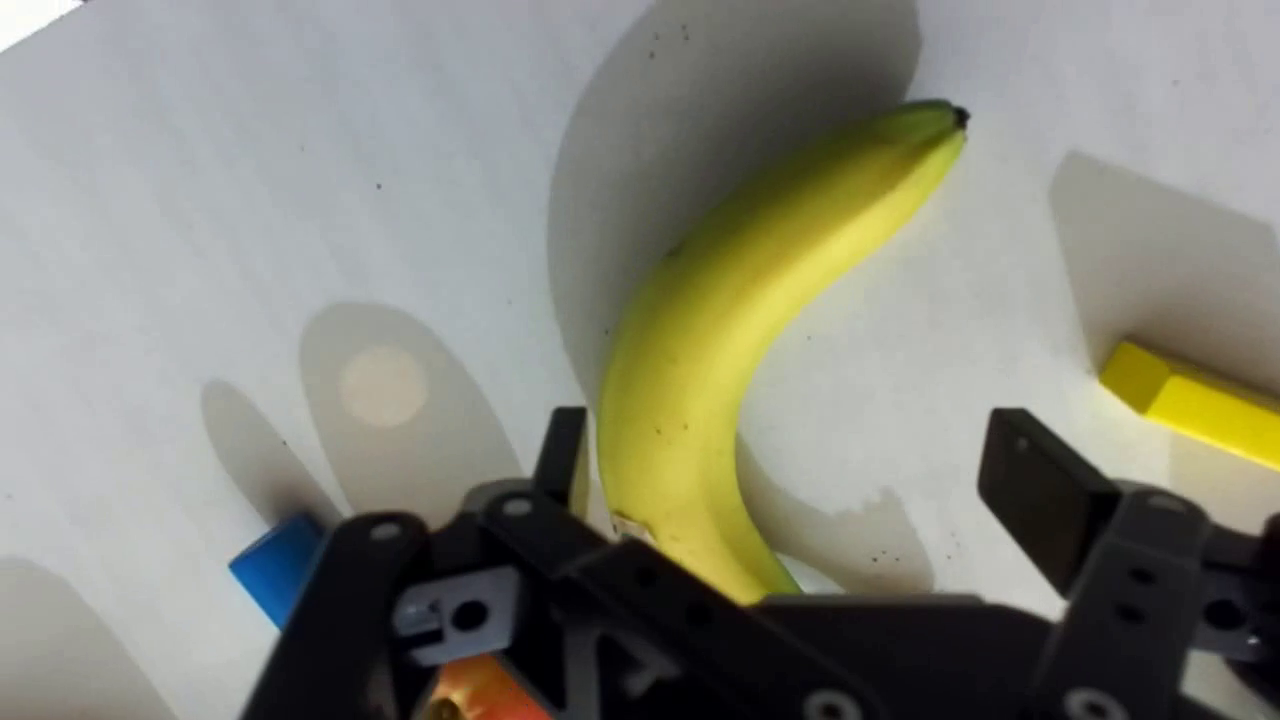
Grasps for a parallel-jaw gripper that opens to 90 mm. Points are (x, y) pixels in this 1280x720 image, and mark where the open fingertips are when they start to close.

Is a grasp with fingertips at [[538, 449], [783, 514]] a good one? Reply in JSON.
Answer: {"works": false, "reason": "off_balance"}

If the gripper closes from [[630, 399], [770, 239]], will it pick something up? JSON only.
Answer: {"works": false, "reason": "too_narrow"}

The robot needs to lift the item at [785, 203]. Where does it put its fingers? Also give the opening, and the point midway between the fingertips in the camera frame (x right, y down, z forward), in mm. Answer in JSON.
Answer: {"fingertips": [[592, 296], [803, 350]], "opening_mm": 67, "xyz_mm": [15, -12, 225]}

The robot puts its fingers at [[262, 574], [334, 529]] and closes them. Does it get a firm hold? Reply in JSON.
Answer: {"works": true}

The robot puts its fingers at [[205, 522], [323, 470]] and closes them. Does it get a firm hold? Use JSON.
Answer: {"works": false, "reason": "slips"}

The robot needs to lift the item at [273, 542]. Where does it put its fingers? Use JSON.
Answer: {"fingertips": [[242, 481], [349, 623]]}

